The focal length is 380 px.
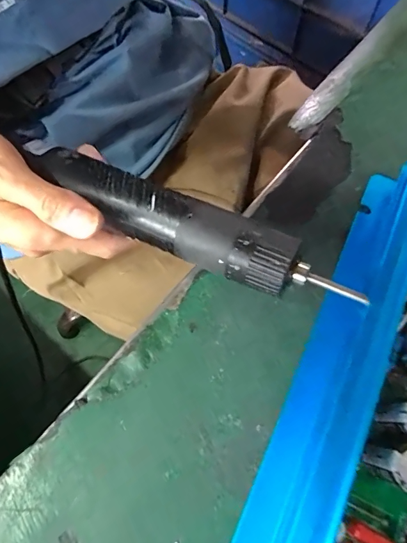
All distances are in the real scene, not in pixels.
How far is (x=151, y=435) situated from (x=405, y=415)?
4.64 inches

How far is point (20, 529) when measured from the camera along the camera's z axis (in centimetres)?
17.9

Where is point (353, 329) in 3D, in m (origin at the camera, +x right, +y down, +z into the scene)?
(0.074, 0.029, 0.187)

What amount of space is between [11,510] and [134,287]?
207 millimetres

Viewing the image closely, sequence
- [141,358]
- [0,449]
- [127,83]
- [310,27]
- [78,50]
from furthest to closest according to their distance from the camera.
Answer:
[0,449], [310,27], [127,83], [78,50], [141,358]

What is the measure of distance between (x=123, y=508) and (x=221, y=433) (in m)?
0.06

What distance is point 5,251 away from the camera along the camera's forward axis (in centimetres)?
36.4

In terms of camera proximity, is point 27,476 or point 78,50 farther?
point 78,50

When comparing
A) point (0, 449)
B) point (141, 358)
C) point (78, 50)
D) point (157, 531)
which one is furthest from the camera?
point (0, 449)

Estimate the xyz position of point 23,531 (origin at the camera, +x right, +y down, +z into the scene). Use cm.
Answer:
(-8.5, 12.3, 17.9)

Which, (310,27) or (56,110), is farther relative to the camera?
(310,27)

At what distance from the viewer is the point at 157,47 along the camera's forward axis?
0.37 metres

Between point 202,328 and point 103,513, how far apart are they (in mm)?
101

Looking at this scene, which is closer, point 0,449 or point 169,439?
point 169,439

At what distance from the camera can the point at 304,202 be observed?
244 millimetres

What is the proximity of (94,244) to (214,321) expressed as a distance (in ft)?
0.29

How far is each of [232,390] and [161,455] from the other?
48mm

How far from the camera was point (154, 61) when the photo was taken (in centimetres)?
36.3

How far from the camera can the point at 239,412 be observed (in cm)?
19.6

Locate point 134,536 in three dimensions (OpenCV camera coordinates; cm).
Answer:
(-3.2, 12.4, 17.7)

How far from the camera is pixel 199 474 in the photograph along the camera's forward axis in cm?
18.6

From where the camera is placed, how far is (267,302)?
217 millimetres

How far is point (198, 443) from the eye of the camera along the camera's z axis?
0.626ft
